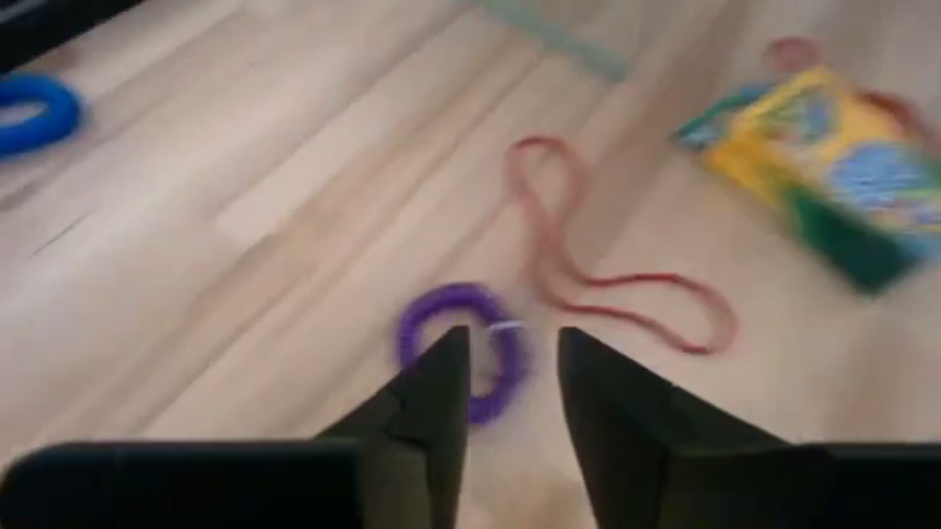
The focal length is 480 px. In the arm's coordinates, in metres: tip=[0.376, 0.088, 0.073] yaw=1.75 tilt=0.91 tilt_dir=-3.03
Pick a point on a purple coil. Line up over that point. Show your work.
Purple coil: pixel (462, 296)
Spot straight below the gripper: (486, 427)
Error right in the picture ~ -0.010 m
Error up in the picture ~ 0.047 m
Picture right, in the arm's axes = (cos(yaw), sin(yaw)) = (cos(1.75), sin(1.75)) = (-0.178, 0.984)
Picture up, in the arm's axes = (-sin(yaw), cos(yaw)) = (-0.984, -0.178)
Move = error right * picture right + error up * picture up = -0.010 * (-0.178, 0.984) + 0.047 * (-0.984, -0.178) = (-0.044, -0.018) m
Goal = tip + move = (0.376, 0.088) + (-0.044, -0.018) = (0.332, 0.070) m
Length of the move = sqrt((-0.044)**2 + (-0.018)**2) = 0.048 m
Lined up before moving (within 0.02 m)? 0.048 >= 0.02, so no
